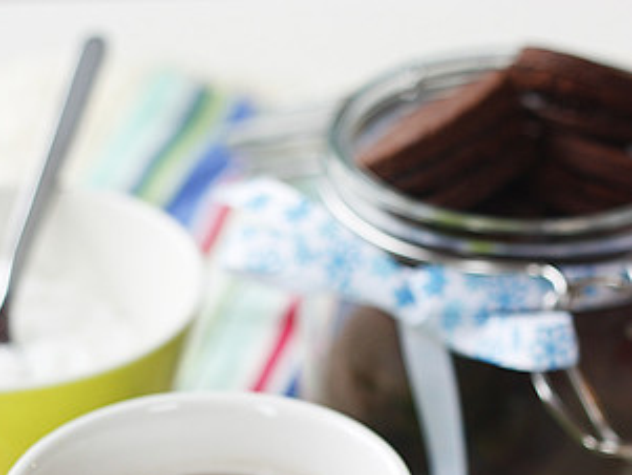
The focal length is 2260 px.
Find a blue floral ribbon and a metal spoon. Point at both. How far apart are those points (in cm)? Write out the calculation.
Blue floral ribbon: at (395, 284), depth ≈ 56.1 cm
Metal spoon: at (38, 196), depth ≈ 62.1 cm
Offset across the image ≈ 9.9 cm
Depth offset = 62.1 - 56.1 = 6.0 cm
Distance = √(offset across the image² + depth offset²) = √(9.9² + 6.0²) = 11.6 cm
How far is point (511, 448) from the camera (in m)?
0.574
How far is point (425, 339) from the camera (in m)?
0.561
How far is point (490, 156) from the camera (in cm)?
56.8
